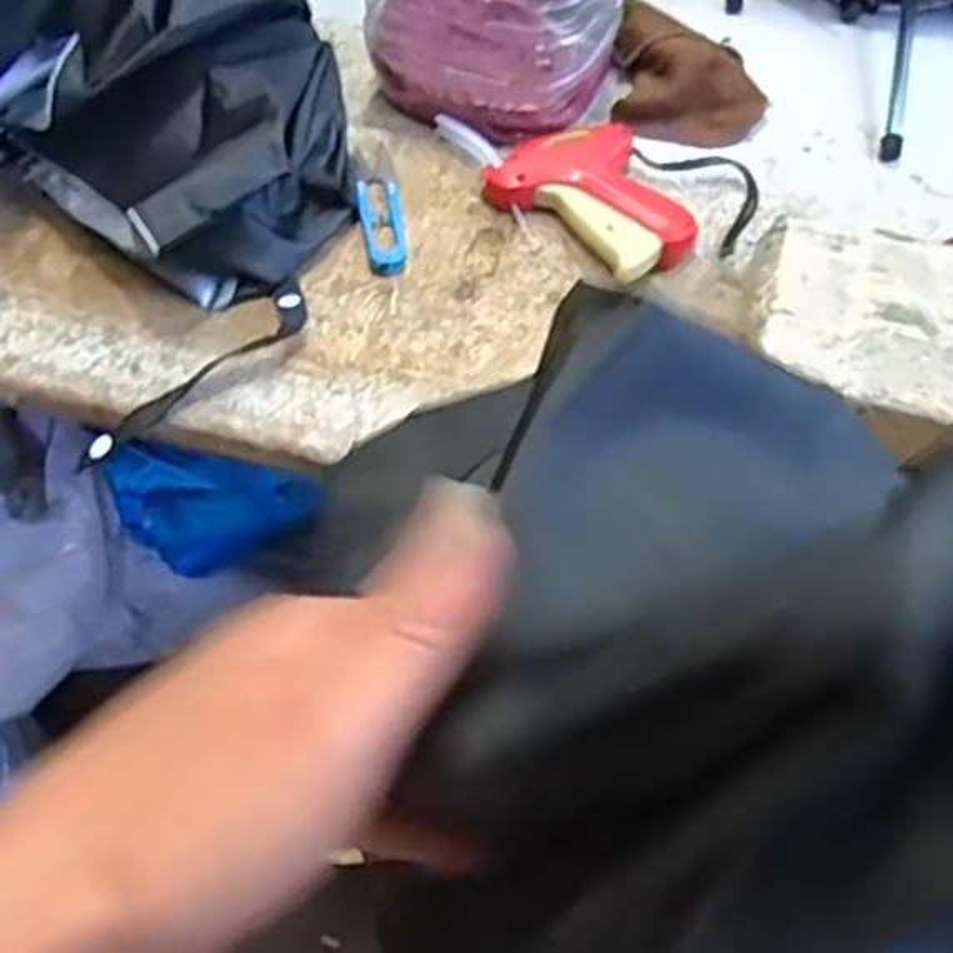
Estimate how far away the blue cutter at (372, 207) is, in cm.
58.1
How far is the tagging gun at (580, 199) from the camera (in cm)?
57.5
